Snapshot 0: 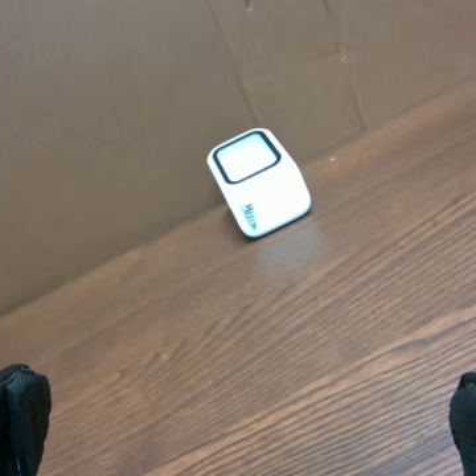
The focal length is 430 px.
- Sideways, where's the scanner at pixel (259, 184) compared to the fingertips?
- right: 1.6 cm
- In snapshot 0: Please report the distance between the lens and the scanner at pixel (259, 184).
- roughly 48.4 cm
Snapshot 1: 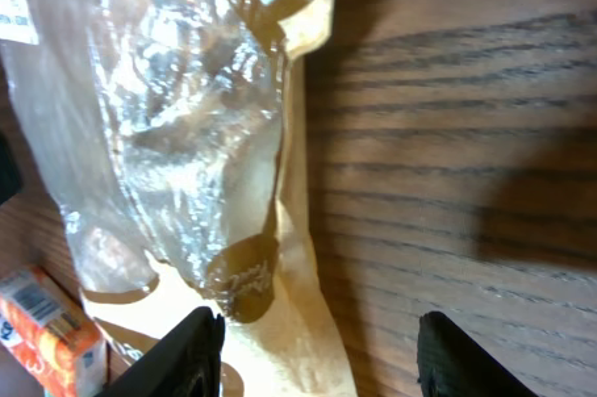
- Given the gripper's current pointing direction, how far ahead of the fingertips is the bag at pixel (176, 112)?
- roughly 1.7 cm
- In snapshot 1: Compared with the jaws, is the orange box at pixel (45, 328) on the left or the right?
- left
